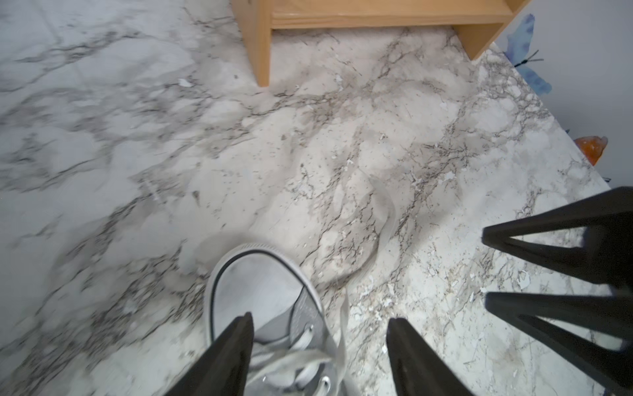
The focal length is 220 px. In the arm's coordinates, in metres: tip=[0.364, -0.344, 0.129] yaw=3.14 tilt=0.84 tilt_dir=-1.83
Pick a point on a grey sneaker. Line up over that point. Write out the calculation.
Grey sneaker: at (258, 283)
Going straight down, the gripper lands at: (291, 308)
Error right in the image ~ -0.026 m
Error up in the image ~ 0.017 m
Image right, in the arm's axes = (cos(yaw), sin(yaw)) = (cos(3.14), sin(3.14)) = (-1.000, 0.002)
Image up, in the arm's axes = (-sin(yaw), cos(yaw)) = (-0.002, -1.000)
Move = error right * image right + error up * image up = -0.026 * (-1.000, 0.002) + 0.017 * (-0.002, -1.000) = (0.026, -0.017) m
Goal = tip + move = (0.364, -0.344) + (0.026, -0.017) = (0.390, -0.361) m
Distance to move = sqrt(0.026**2 + (-0.017)**2) = 0.031 m
Lined up already (within 0.02 m)? 0.031 >= 0.02, so no
